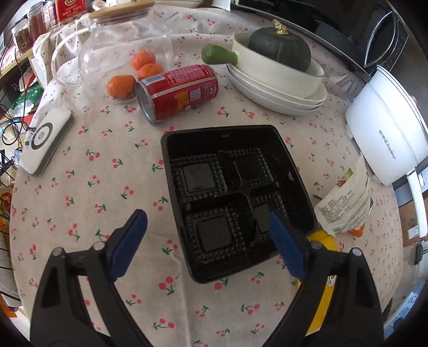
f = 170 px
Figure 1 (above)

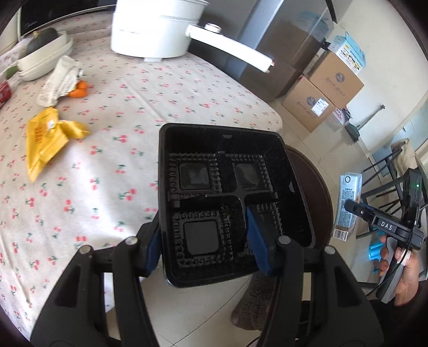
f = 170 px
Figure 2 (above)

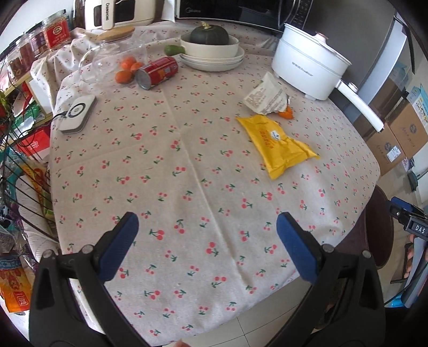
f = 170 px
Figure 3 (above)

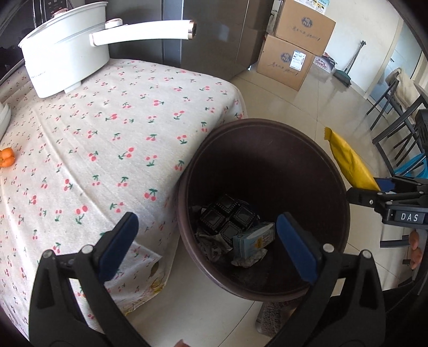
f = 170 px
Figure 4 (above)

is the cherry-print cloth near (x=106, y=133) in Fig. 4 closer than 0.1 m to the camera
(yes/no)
No.
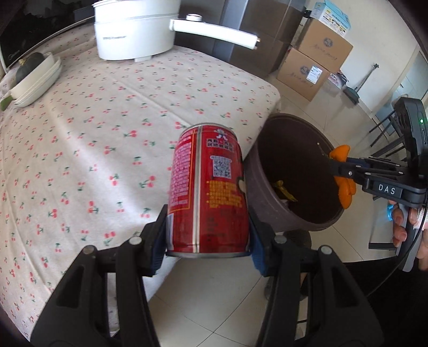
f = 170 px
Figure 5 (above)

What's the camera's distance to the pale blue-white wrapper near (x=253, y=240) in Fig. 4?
0.314 m.
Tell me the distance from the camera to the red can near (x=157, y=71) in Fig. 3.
0.277 m.
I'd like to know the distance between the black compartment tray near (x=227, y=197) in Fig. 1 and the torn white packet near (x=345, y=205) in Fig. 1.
0.130 m.
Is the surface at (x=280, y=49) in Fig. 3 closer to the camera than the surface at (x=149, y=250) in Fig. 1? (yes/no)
No.
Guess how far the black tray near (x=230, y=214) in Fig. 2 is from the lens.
0.125 m.
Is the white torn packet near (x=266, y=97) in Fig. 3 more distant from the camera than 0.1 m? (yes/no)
Yes.
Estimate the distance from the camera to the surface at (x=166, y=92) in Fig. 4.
0.221 m.
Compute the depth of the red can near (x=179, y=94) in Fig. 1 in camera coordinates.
0.150 m.
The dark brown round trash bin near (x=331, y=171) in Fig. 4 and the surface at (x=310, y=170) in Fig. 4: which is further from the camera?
The surface at (x=310, y=170) in Fig. 4.
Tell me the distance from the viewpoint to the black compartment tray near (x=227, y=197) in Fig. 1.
0.127 m.
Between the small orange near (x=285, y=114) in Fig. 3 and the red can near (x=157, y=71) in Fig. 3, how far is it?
0.268 m.
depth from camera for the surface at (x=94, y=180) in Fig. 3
0.193 m.
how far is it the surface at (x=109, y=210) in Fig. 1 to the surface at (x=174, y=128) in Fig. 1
0.108 m.
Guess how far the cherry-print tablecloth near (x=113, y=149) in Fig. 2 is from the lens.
0.170 m.
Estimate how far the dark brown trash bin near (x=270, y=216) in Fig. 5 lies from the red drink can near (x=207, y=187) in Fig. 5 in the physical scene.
0.215 m.
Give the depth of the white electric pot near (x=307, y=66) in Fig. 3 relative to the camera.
0.308 m.
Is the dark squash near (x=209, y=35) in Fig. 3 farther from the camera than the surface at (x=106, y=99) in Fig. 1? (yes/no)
Yes.
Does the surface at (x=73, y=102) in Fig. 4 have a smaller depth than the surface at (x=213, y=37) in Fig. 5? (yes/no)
Yes.
